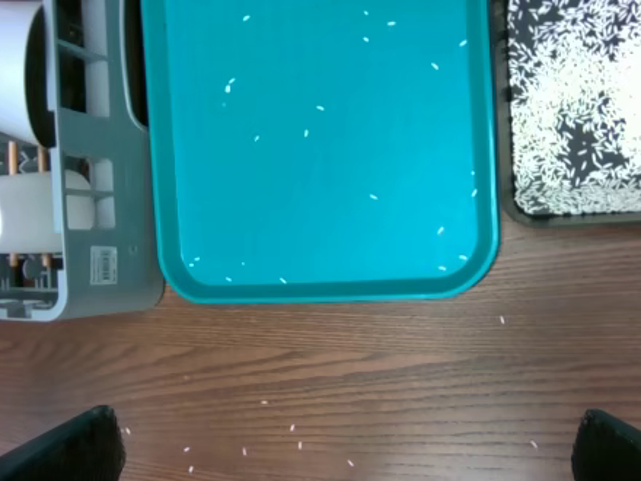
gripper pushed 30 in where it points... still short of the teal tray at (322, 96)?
no
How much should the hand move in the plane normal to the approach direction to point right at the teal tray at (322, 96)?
Move 2.1 cm left and 3.2 cm up.
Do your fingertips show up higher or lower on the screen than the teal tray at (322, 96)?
The fingertips are lower in the photo.
